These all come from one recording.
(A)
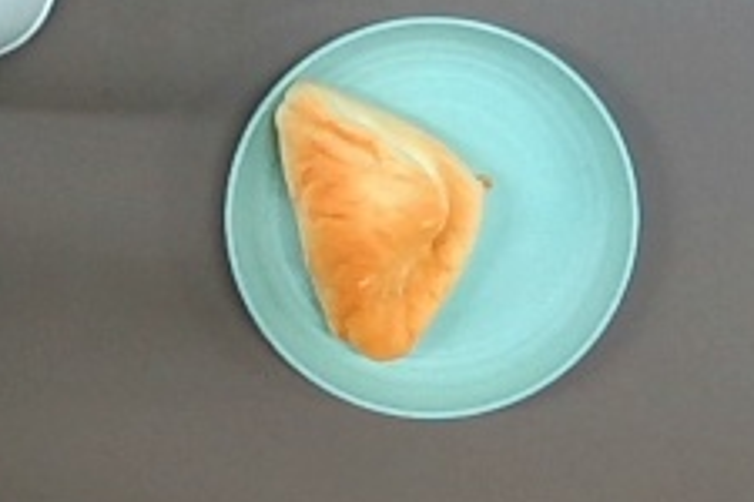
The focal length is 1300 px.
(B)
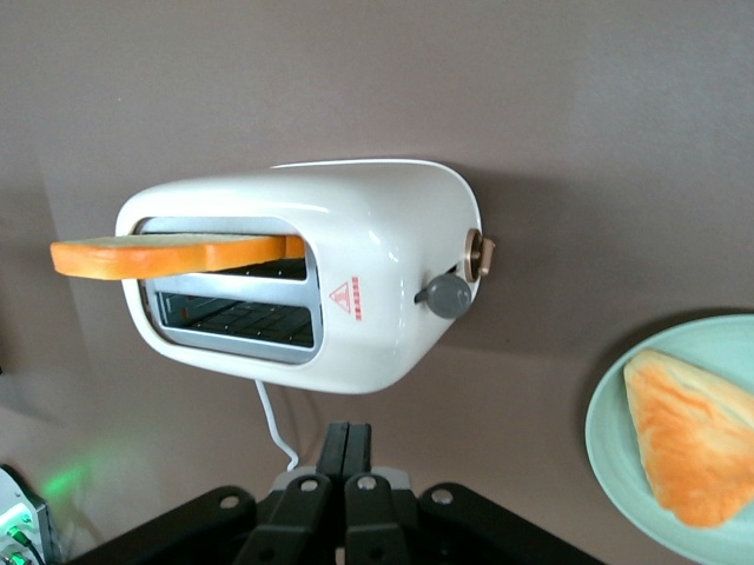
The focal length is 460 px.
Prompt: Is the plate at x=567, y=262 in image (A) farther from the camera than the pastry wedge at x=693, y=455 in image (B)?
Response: yes

